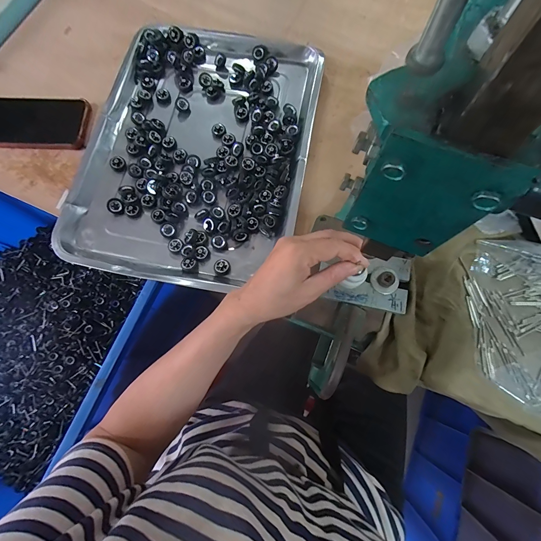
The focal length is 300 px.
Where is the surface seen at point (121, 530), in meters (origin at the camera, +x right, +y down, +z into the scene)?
(-0.099, 0.172, 0.199)

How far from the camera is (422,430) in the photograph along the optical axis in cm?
100.4

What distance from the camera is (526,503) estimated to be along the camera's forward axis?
498 mm

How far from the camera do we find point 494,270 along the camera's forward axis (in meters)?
0.358

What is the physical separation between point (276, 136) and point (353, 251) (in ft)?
0.750

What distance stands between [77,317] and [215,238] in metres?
0.427

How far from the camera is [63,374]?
0.607 meters

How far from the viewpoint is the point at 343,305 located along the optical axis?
326 millimetres

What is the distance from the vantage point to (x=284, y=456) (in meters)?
0.362

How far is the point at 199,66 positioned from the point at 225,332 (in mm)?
407

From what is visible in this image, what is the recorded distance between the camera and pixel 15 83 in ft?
1.565

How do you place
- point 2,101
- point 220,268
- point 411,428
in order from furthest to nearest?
point 411,428 > point 2,101 > point 220,268

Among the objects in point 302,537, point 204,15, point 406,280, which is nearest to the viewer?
point 302,537

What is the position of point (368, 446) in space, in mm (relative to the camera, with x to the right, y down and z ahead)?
(144, 259, 444)

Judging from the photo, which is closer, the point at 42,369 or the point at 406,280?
the point at 406,280

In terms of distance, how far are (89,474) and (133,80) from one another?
0.486 m

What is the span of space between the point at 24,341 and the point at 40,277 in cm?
17.2

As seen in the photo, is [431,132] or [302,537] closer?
[431,132]

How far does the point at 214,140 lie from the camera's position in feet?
1.370

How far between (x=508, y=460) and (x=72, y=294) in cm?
91.8

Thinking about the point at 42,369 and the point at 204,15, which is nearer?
the point at 204,15

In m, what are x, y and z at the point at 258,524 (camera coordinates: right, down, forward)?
(-0.008, 0.183, 0.218)

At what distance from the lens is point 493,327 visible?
1.130 ft
